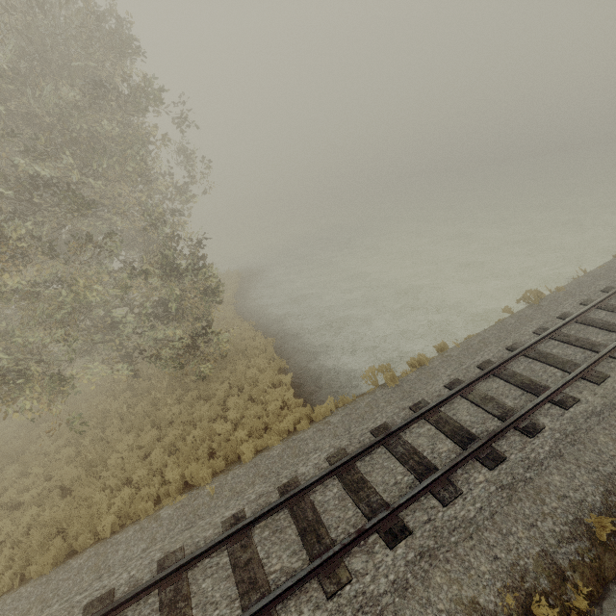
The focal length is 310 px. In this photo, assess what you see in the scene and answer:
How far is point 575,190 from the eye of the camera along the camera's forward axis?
33.0 m

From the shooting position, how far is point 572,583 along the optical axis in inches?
205

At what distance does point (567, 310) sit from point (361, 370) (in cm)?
796

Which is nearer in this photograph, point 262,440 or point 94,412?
point 262,440

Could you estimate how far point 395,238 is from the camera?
100ft

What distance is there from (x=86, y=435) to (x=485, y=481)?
44.2ft

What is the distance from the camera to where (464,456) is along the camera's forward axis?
22.8 ft

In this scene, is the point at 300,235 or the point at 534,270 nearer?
the point at 534,270

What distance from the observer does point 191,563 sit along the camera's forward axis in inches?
249

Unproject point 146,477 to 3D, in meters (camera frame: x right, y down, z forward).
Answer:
(-4.92, 5.19, 9.41)

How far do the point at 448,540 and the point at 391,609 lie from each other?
1560mm

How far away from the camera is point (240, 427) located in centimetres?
990

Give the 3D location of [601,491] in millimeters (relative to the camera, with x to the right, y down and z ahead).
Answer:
(5810, 3635, 6105)

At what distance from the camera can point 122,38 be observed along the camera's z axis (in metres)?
10.4

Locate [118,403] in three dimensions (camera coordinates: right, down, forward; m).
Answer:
(-8.34, 4.22, 13.58)

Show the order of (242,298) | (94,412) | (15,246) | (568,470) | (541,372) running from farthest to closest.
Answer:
(242,298), (94,412), (541,372), (15,246), (568,470)

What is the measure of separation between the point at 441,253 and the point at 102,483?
949 inches

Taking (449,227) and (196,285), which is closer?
(196,285)

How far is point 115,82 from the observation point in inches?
402

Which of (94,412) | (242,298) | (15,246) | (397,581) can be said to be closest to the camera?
(397,581)

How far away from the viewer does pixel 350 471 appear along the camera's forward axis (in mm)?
7434
